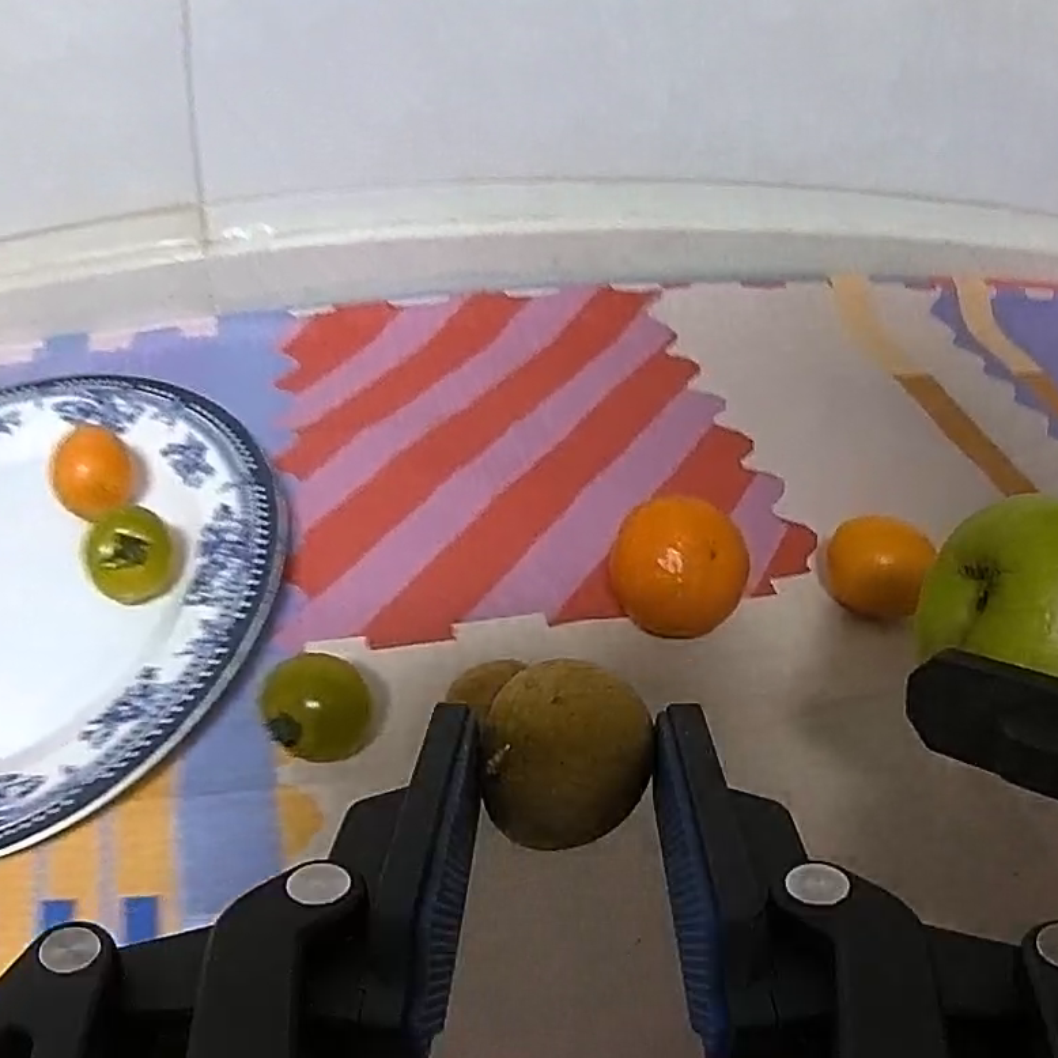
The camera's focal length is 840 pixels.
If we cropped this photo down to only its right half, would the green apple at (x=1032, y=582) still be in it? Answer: yes
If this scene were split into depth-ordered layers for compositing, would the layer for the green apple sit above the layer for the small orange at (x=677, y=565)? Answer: yes
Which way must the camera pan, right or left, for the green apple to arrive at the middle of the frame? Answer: right
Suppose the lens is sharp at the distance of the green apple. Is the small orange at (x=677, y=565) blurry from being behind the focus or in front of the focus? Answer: behind the focus
